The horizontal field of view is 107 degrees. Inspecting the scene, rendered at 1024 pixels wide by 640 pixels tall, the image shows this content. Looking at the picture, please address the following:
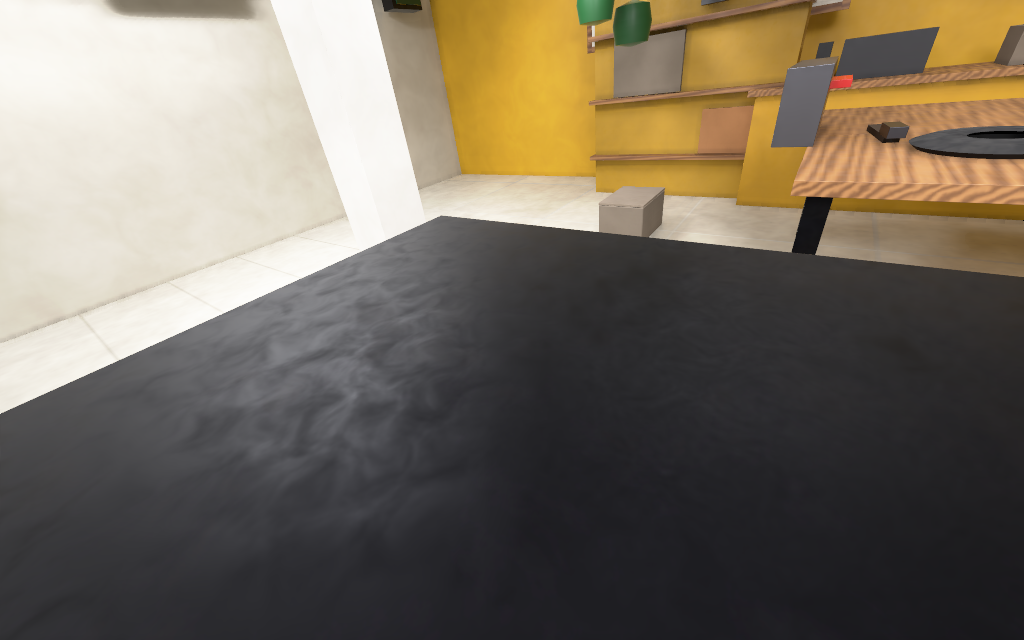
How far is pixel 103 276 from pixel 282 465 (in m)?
4.179

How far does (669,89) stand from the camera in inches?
130.42

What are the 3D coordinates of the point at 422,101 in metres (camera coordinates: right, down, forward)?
(-1.212, -2.958, 5.172)

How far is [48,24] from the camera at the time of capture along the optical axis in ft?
8.634

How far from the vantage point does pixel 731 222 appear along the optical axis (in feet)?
9.809

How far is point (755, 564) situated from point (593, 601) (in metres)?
0.109

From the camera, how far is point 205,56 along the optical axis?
3315 millimetres

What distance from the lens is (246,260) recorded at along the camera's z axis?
12.124ft

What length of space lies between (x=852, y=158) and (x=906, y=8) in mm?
2773

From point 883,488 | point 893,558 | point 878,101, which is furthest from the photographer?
point 878,101

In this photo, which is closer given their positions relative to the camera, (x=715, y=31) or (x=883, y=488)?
(x=883, y=488)

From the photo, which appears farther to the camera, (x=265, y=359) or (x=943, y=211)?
(x=943, y=211)

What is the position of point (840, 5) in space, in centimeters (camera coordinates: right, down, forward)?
(235.5, -225.5, 273.9)

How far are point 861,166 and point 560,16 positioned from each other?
158.74 inches

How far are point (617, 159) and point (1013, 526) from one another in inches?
157.85

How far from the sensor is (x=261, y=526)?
317 millimetres

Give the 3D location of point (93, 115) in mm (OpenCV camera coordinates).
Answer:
(-3159, -1544, 2884)

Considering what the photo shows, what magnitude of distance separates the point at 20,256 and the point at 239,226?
1.417m

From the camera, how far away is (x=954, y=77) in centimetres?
227.1

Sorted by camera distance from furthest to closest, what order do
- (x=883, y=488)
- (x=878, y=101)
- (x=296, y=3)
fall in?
(x=878, y=101)
(x=296, y=3)
(x=883, y=488)

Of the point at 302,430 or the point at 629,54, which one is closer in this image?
the point at 302,430

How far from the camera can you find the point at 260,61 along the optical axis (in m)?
3.636

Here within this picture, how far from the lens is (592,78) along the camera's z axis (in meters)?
4.254
